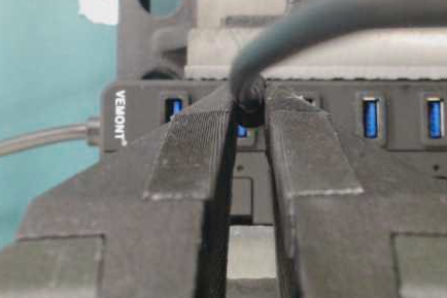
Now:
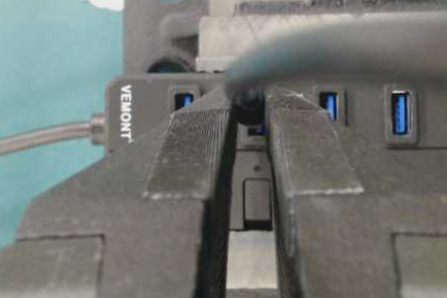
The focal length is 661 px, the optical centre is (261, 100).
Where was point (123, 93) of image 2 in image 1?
[117, 97]
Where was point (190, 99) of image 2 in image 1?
[179, 104]
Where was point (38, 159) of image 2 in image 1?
[34, 163]
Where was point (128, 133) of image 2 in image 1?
[121, 135]
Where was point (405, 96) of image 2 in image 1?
[375, 103]
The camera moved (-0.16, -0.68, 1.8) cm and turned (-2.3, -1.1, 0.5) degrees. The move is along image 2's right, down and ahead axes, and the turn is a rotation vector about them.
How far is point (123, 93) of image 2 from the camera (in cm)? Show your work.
Same point in image 1: (117, 97)
Lens distortion: small
Corrected for the turn = (117, 97) rotated by (2.3, 1.1, -0.5) degrees = (130, 72)
Shift in y = 72 - 93 = -21 px
Pixels from centre = 72 - 100 = -28 px
Depth = (focal length * move down - pixels from centre * move ahead) / shift = (661 * (-0.68) - (-28) * 1.8) / (-21) = (-449.48 - (-50.4)) / (-21) = -399.08 / (-21) = 19.0 cm
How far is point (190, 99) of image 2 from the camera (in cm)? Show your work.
Same point in image 1: (179, 104)
Lens distortion: small
Corrected for the turn = (179, 104) rotated by (2.3, 1.1, -0.5) degrees = (192, 78)
Shift in y = 78 - 99 = -21 px
Pixels from centre = 78 - 100 = -22 px
Depth = (focal length * move down - pixels from centre * move ahead) / shift = (661 * (-0.68) - (-22) * 1.8) / (-21) = (-449.48 - (-39.6)) / (-21) = -409.88 / (-21) = 19.5 cm
